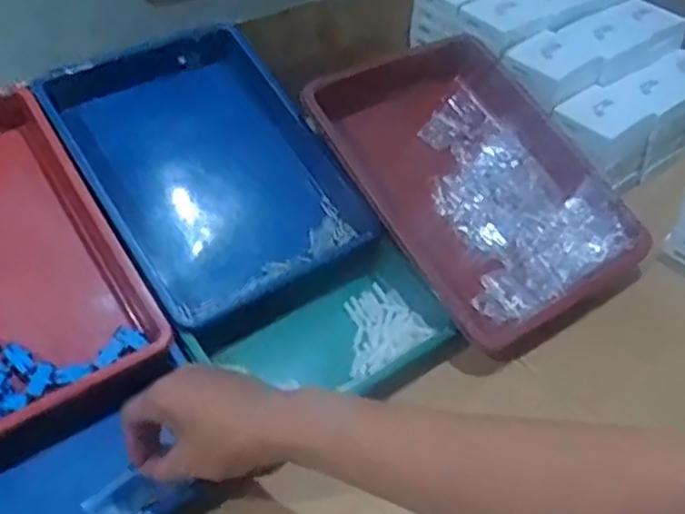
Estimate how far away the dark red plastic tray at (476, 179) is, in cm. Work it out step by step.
Endpoints: (386, 59), (574, 320)
True span ≈ 35.8 cm
Span in pixels = √((574 - 386)² + (320 - 59)²) = 322 px
Focal length ≈ 700 px
Distance from the camera = focal length · true span / span in pixels = 700 · 35.8 / 322 = 77.8 cm
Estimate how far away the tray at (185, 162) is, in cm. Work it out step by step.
Endpoints: (142, 50), (283, 285)
True span ≈ 27.9 cm
Span in pixels = √((283 - 142)² + (285 - 50)²) = 274 px
Distance from the camera = focal length · true span / span in pixels = 700 · 27.9 / 274 = 71.3 cm
